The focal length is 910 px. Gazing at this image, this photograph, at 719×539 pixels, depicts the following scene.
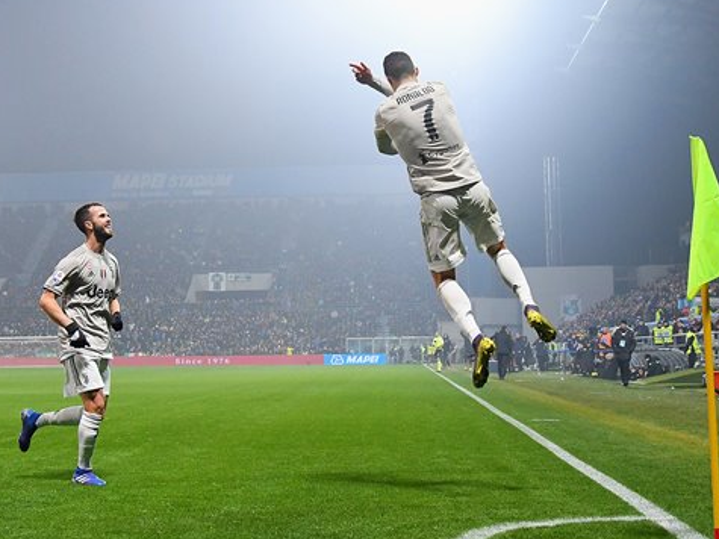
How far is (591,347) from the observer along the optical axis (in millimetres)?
32690

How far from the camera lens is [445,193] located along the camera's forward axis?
6.63 metres

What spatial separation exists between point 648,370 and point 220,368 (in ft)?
90.4

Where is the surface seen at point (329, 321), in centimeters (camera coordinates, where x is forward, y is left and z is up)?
(6651, 221, -380)

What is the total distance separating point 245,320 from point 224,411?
51.9 meters

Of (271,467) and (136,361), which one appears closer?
(271,467)

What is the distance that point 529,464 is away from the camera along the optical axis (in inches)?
296

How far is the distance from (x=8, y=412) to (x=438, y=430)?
846cm

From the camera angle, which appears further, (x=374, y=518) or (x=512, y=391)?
(x=512, y=391)

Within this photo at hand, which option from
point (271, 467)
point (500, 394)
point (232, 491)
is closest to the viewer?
point (232, 491)

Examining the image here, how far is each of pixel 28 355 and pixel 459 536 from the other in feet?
189

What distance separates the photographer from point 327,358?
59462 mm

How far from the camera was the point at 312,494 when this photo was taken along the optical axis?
5969mm

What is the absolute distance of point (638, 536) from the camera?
435 cm

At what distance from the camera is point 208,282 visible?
70709 millimetres

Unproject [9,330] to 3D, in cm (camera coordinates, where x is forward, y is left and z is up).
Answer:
(6670, 2571, -451)

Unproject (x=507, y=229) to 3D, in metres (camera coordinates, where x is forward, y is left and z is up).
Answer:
(53.38, -8.66, 2.35)

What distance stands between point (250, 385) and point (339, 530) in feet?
71.9

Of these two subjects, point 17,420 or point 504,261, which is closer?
point 504,261

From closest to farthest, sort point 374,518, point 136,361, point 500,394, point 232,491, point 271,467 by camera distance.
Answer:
point 374,518, point 232,491, point 271,467, point 500,394, point 136,361

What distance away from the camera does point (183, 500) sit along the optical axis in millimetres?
5777

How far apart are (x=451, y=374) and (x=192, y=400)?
659 inches

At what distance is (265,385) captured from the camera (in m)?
26.1
